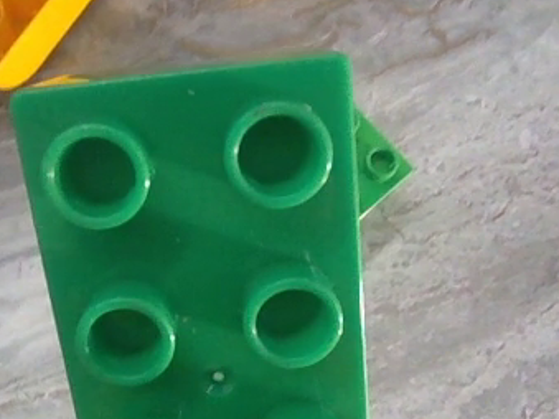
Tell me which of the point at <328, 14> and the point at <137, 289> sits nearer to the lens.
point at <137, 289>
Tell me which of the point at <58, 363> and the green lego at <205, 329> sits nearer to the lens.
green lego at <205, 329>
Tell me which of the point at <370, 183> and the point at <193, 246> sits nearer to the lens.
point at <193, 246>
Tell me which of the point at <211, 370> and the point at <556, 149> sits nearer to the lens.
point at <211, 370>
